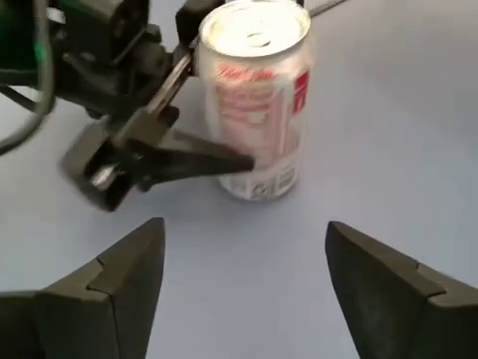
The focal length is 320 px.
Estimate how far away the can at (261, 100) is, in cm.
17.6
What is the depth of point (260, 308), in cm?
20.1
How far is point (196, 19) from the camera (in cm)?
23.3
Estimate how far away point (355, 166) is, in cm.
26.1
